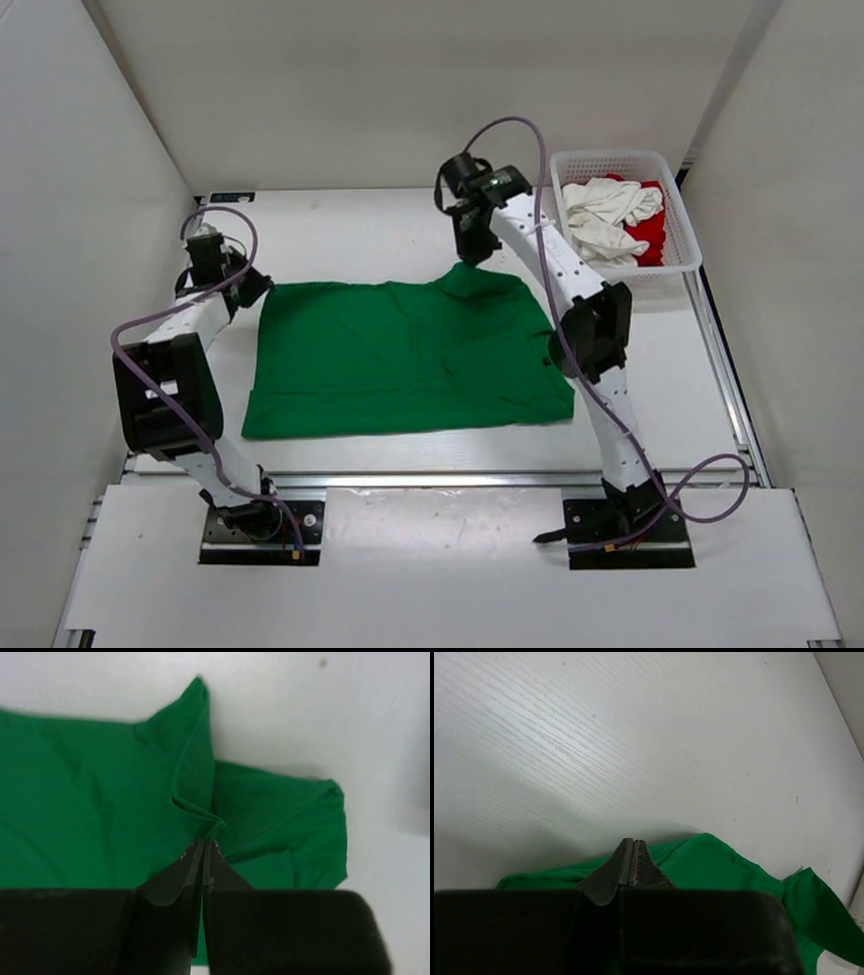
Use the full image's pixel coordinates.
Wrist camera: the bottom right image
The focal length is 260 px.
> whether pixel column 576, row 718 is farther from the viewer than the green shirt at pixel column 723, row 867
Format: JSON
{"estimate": false}
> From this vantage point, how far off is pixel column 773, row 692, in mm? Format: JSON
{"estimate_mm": 324}
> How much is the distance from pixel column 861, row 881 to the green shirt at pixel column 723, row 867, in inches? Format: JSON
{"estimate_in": 18.4}
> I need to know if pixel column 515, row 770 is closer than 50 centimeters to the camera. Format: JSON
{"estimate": true}
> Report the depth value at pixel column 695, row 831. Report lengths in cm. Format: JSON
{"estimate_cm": 29.1}
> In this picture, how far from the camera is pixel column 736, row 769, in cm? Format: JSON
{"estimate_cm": 31.1}
